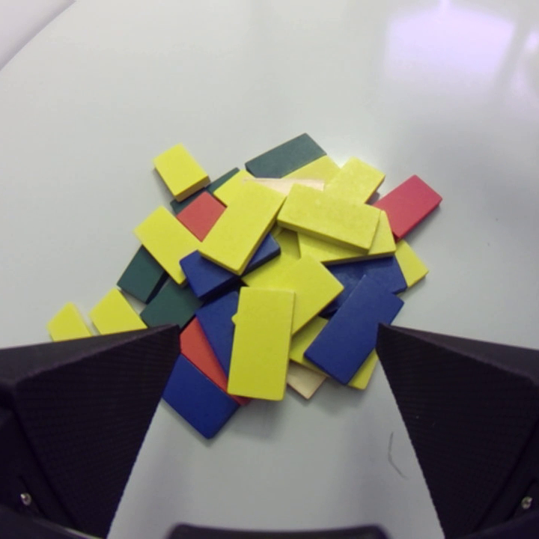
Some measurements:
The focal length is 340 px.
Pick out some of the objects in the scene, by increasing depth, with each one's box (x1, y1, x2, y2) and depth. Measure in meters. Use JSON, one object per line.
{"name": "yellow wooden block", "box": [228, 287, 294, 401], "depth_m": 0.120}
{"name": "blue wooden block", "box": [305, 275, 404, 385], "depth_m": 0.128}
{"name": "blue wooden block", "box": [163, 355, 239, 439], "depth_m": 0.131}
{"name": "yellow wooden block", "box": [287, 362, 327, 400], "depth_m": 0.132}
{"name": "yellow wooden block", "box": [270, 256, 343, 333], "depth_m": 0.134}
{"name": "blue wooden block", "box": [195, 290, 239, 374], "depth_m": 0.141}
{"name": "red wooden block", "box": [180, 318, 250, 406], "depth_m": 0.141}
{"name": "blue wooden block", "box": [180, 251, 239, 300], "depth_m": 0.143}
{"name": "yellow wooden block", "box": [299, 212, 396, 264], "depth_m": 0.143}
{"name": "yellow wooden block", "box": [199, 182, 284, 275], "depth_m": 0.145}
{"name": "yellow wooden block", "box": [277, 185, 380, 252], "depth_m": 0.148}
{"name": "yellow wooden block", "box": [395, 240, 429, 288], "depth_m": 0.149}
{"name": "yellow wooden block", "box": [47, 302, 92, 341], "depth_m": 0.149}
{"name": "yellow wooden block", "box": [89, 288, 147, 335], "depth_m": 0.151}
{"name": "red wooden block", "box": [373, 174, 442, 240], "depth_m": 0.161}
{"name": "yellow wooden block", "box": [134, 207, 200, 284], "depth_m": 0.162}
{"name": "red wooden block", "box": [177, 192, 225, 241], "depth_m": 0.166}
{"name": "yellow wooden block", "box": [324, 157, 385, 204], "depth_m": 0.167}
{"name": "yellow wooden block", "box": [284, 156, 340, 181], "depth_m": 0.179}
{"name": "yellow wooden block", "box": [153, 144, 210, 201], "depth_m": 0.180}

